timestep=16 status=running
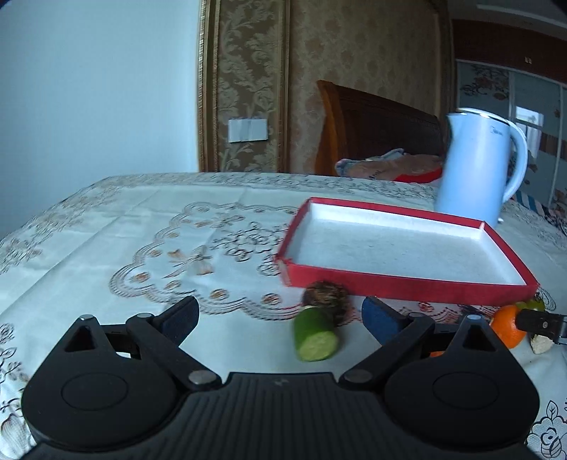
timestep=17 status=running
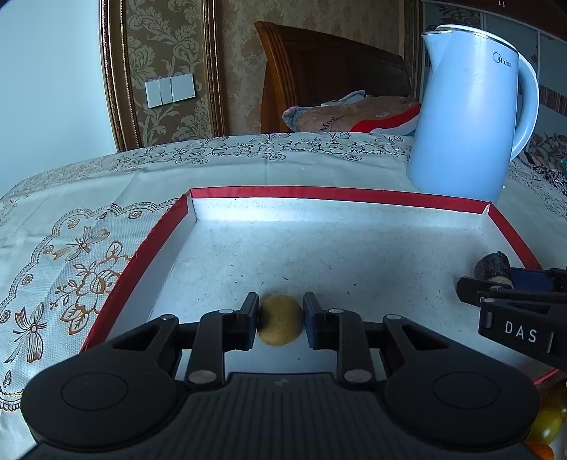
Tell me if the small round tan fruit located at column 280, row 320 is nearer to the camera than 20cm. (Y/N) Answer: Y.
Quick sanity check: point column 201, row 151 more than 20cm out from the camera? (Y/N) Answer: Y.
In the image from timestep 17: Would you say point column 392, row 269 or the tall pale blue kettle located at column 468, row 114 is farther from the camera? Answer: The tall pale blue kettle located at column 468, row 114.
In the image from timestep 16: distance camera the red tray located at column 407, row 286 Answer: About 23.6cm.
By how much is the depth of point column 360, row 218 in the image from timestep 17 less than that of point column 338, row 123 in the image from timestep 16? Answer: 96.3cm.
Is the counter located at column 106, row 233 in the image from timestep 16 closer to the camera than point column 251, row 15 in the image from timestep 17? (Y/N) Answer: Y.
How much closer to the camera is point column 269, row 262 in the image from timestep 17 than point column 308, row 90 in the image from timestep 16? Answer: 95.8cm.
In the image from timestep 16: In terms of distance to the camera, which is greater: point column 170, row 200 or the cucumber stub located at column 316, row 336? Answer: Point column 170, row 200.
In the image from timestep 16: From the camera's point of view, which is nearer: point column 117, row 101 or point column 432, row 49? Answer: Point column 117, row 101.
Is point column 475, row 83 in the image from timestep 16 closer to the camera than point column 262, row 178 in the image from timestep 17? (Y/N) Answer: N.
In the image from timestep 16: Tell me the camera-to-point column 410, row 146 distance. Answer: About 173.9cm.
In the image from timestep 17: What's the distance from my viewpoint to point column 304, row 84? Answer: About 105.2cm.
